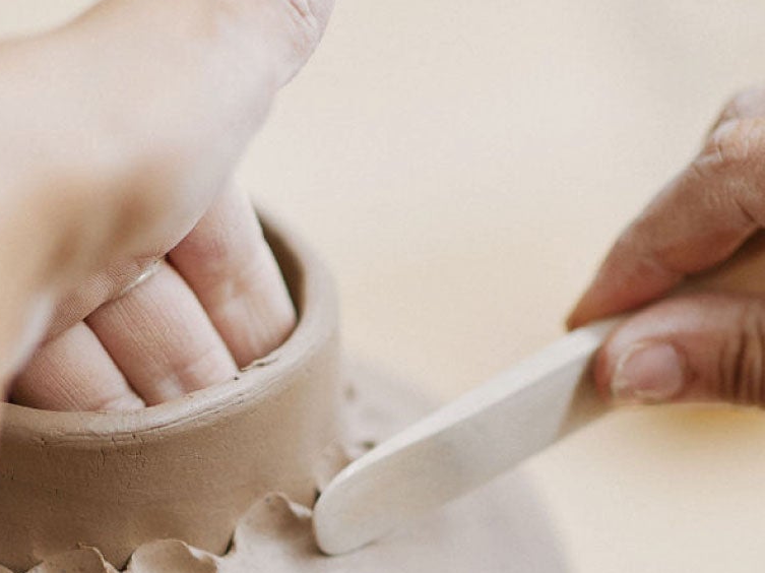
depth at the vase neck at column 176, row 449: 39.7cm.
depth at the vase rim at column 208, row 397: 39.7cm.
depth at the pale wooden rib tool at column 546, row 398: 41.7cm.
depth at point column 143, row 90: 33.5cm.
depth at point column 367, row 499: 41.4cm.
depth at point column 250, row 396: 39.9cm.
